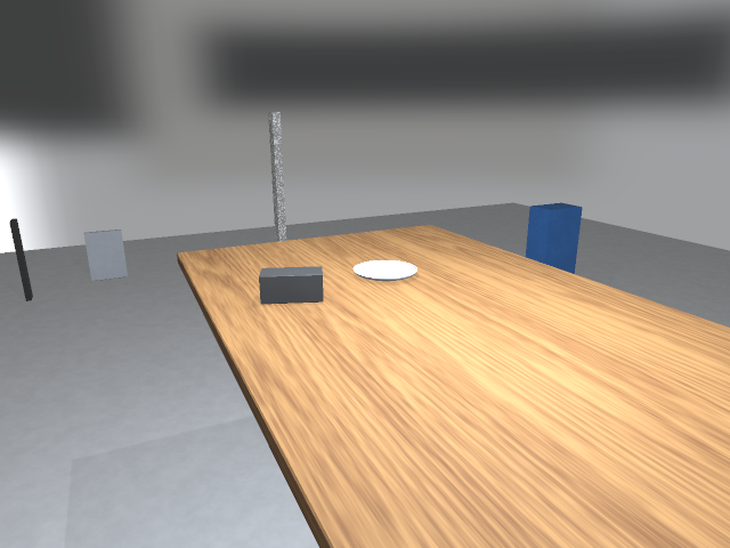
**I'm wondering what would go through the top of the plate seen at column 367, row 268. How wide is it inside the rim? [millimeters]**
141

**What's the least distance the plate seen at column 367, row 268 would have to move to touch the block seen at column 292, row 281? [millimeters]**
104

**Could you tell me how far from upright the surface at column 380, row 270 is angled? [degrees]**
88

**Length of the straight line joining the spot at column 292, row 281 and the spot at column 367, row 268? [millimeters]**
262

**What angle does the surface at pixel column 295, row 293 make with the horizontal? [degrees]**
90

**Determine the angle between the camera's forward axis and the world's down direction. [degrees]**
73

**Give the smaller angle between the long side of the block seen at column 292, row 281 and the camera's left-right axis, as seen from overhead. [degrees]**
5

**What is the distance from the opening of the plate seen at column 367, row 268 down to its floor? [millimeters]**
11

